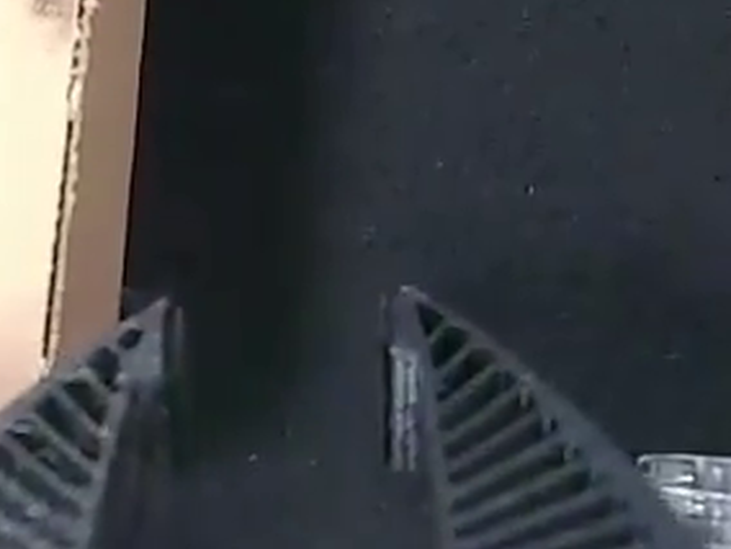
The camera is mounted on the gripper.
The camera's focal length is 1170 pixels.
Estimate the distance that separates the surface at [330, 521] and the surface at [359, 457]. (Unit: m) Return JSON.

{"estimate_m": 0.010}

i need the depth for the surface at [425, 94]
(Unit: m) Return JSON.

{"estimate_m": 0.188}

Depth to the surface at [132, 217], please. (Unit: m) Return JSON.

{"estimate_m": 0.185}

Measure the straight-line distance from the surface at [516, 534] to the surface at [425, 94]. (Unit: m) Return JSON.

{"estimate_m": 0.101}

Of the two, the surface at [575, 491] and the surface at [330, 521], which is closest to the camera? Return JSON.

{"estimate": "surface at [575, 491]"}

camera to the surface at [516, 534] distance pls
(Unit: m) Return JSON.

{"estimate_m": 0.101}

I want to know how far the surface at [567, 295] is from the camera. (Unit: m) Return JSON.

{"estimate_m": 0.181}

